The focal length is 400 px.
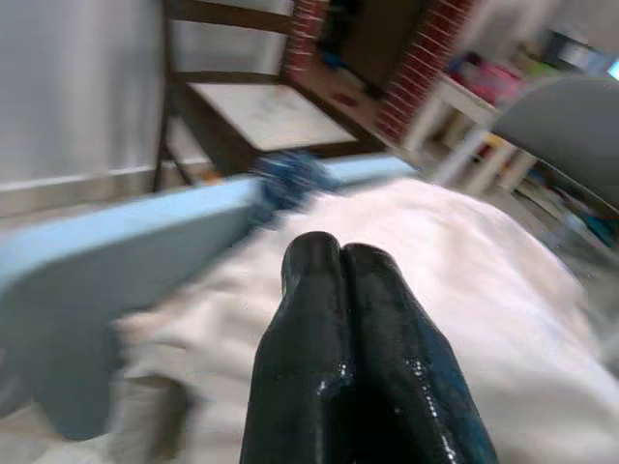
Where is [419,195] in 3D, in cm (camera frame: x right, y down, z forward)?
(7.6, -2.4, 27.7)

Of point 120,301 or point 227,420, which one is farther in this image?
point 120,301

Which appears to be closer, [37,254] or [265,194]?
[37,254]

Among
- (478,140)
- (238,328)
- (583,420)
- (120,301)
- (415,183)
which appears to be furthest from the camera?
(478,140)

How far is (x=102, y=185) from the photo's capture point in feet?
3.295

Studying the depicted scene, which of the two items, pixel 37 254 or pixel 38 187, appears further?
pixel 38 187

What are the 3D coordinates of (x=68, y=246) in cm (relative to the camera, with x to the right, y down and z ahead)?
(-12.6, 0.9, 20.2)

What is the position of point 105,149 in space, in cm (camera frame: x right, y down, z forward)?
(-51.1, -19.9, 96.8)

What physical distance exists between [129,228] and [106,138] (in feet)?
2.834

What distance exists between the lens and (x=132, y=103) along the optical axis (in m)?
0.941

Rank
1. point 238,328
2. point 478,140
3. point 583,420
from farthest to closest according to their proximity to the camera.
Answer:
point 478,140 → point 238,328 → point 583,420

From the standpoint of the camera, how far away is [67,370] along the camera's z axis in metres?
0.235

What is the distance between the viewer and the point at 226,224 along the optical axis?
258 millimetres

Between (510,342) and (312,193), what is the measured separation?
16.0 cm

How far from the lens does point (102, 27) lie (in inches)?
32.04

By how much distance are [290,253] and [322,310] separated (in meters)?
0.027

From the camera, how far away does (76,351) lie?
232 millimetres

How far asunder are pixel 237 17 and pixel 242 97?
18.6 centimetres

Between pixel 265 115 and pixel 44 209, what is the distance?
1.924 feet

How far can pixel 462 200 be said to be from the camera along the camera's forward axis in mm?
291

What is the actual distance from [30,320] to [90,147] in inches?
34.19

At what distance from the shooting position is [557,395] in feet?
0.425

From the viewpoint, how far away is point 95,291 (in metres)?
0.219
